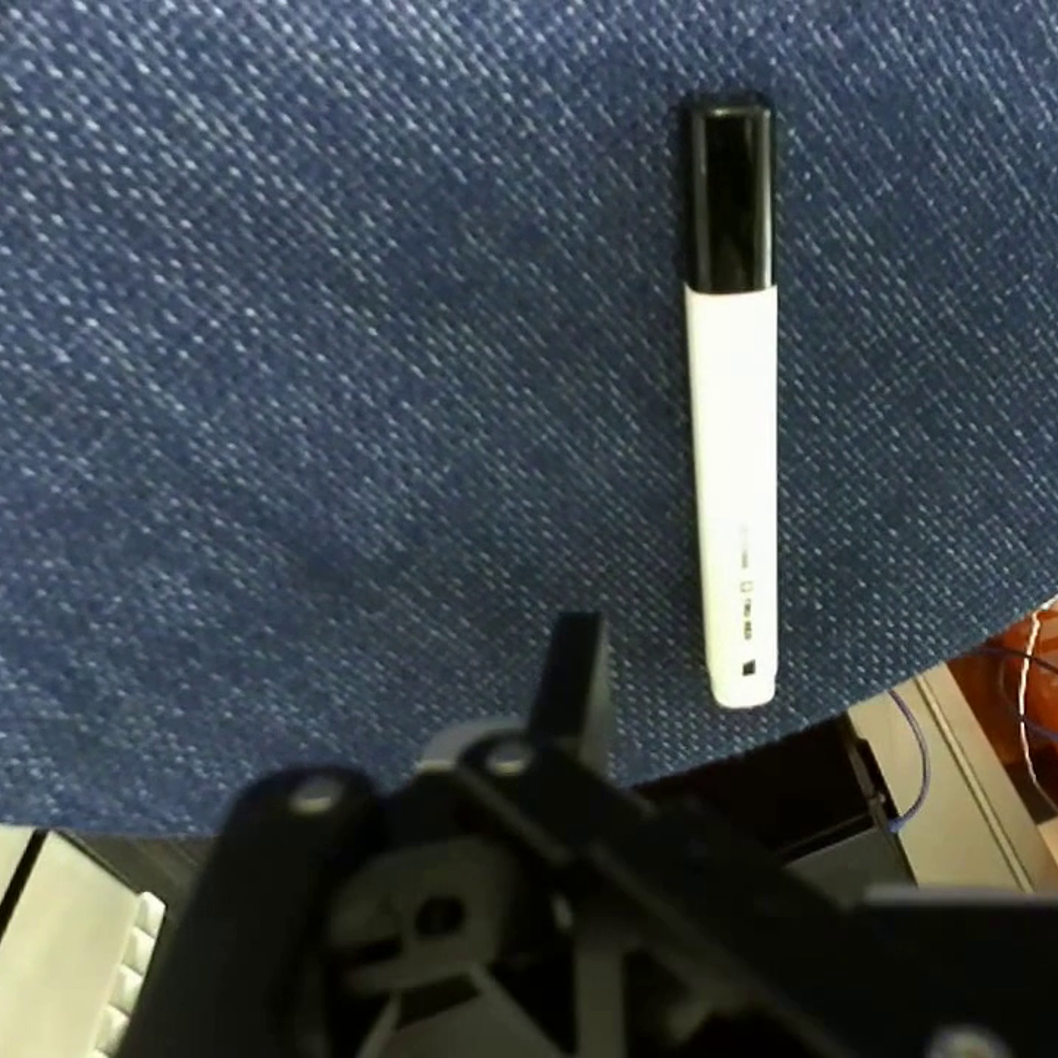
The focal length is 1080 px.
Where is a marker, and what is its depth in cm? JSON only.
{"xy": [732, 119], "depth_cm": 19.6}
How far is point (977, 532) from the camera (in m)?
0.271
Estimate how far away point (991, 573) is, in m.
0.278
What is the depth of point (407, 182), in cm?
20.8
